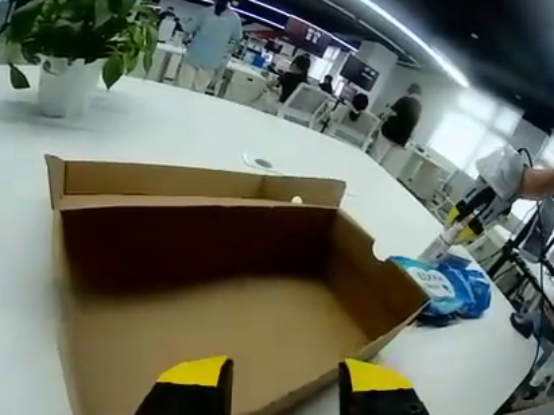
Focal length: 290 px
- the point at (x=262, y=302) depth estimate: 28 centimetres
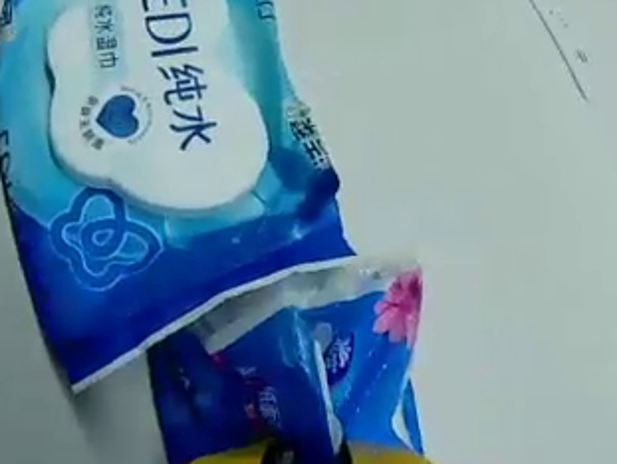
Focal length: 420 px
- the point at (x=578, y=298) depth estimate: 23 centimetres
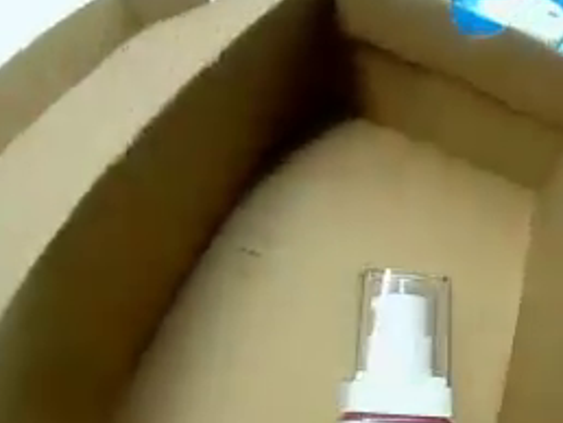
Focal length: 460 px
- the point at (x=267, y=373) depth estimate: 18 centimetres
